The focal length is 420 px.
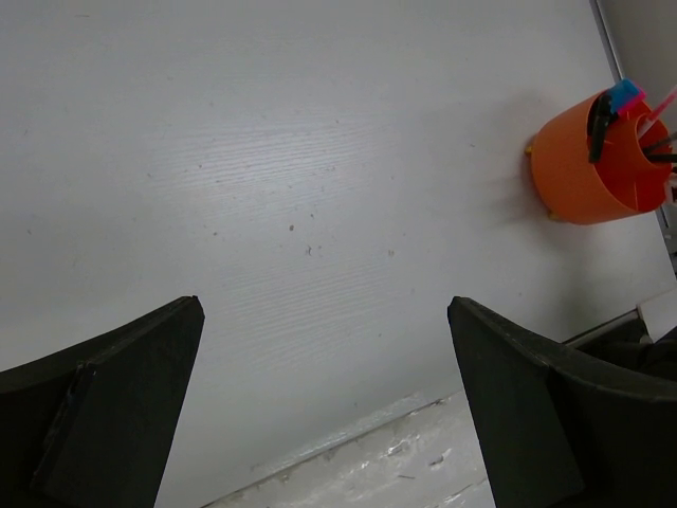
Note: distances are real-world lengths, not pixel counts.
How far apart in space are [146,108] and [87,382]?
1.107ft

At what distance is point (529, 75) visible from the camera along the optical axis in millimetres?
556

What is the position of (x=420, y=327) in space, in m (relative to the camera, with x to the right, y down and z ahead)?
(0.082, 0.070, 0.432)

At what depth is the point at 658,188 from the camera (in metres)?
0.464

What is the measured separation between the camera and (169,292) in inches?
13.52

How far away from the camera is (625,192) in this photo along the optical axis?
480mm

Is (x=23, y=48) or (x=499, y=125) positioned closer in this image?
(x=23, y=48)

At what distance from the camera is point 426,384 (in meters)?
0.425

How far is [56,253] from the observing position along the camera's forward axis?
0.316 meters

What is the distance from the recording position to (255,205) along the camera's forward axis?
0.383 meters

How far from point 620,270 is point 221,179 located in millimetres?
539

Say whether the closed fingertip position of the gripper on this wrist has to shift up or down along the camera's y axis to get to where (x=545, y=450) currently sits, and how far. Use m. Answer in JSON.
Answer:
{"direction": "down", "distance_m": 0.022}

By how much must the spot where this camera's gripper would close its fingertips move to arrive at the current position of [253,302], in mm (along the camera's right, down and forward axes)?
(-73, 21, 219)

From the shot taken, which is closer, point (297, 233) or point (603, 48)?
point (297, 233)

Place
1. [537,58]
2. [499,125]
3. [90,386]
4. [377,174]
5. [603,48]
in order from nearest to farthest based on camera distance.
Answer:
[90,386] → [377,174] → [499,125] → [537,58] → [603,48]

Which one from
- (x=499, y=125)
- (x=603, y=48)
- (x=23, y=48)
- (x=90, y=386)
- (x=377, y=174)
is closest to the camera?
(x=90, y=386)

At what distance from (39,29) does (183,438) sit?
1.158ft

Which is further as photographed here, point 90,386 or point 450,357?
point 450,357

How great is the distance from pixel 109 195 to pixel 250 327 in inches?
6.28

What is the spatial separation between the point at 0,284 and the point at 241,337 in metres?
0.180

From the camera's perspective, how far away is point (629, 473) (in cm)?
6.2

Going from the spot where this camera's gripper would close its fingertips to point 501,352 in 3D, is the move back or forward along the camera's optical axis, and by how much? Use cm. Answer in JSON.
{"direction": "back", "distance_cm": 4.5}

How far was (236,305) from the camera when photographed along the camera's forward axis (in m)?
0.363

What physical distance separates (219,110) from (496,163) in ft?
1.082

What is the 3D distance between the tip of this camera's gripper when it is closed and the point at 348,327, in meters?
0.256

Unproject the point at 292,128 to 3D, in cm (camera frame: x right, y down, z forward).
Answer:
(-4.8, -13.0, 40.9)

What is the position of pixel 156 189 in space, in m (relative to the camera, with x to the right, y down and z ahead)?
(-0.158, -0.060, 0.351)
